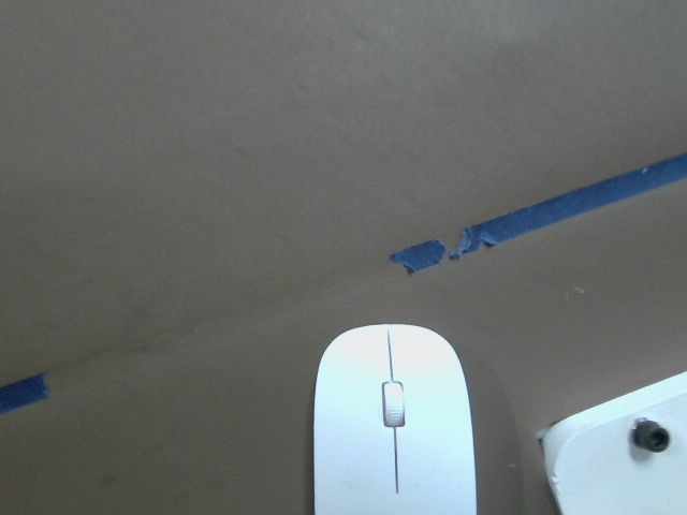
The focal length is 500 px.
Between pixel <522, 112> and pixel <446, 447>, the one more in the foreground is pixel <446, 447>.
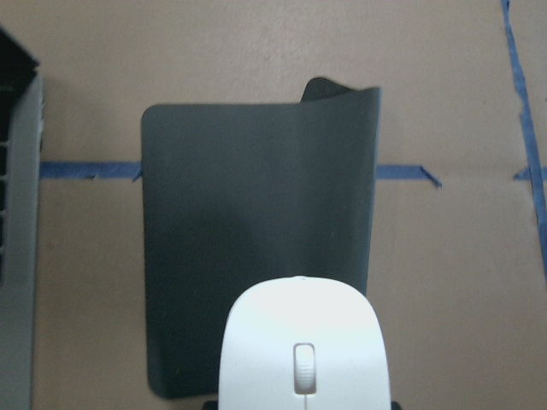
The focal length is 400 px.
Between pixel <402, 135> and pixel <56, 263>, the one more in the foreground is pixel <56, 263>.
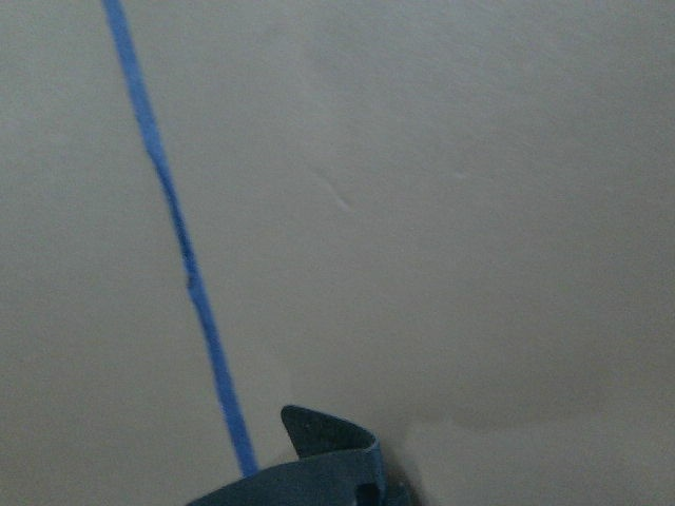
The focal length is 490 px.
Between pixel <82, 291> and pixel <594, 429>, the one more in the foreground is pixel <594, 429>.
